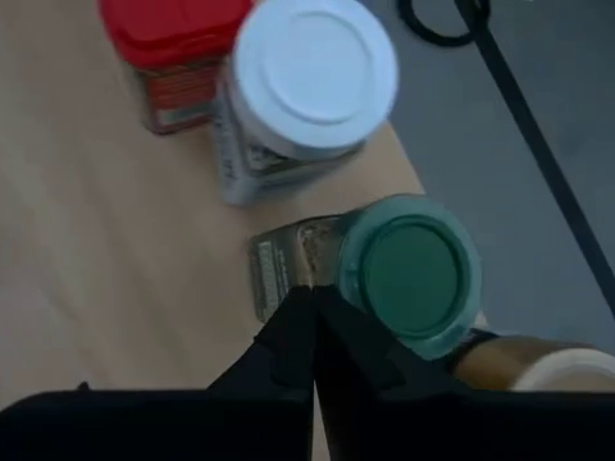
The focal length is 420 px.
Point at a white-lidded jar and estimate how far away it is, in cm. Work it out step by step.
Location: (311, 72)
Edge pixels: (233, 54), (392, 103)
Apparent size = √((392 - 233)² + (103 - 54)²) = 166 px
Physical size ≈ 4.5 cm
Depth = focal length · physical size / apparent size = 420 · 4.5 / 166 = 11.4 cm
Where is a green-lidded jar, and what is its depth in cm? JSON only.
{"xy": [391, 250], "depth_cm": 10.9}
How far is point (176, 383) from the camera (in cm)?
19.8
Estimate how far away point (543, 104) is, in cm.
135.1
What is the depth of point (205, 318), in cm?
20.2
